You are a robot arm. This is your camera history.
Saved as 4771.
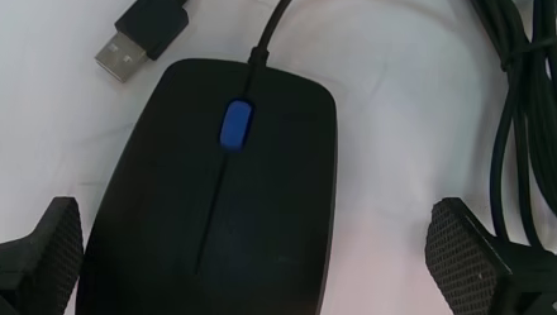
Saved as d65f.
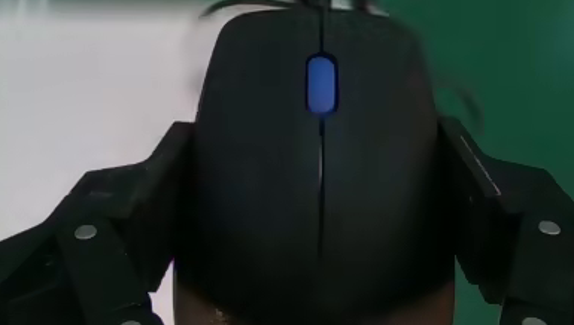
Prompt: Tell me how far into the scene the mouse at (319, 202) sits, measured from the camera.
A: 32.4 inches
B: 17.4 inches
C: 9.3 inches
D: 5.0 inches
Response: D

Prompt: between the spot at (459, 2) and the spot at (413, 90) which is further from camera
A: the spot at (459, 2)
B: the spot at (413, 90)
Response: A

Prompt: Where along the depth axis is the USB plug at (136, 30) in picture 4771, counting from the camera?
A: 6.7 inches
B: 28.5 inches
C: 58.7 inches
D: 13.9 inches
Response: A

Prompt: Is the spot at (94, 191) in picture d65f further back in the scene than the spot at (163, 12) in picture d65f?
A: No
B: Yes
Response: A

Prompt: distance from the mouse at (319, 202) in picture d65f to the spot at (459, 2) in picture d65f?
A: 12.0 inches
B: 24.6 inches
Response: A

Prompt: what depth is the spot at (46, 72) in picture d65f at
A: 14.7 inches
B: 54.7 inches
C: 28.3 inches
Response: A

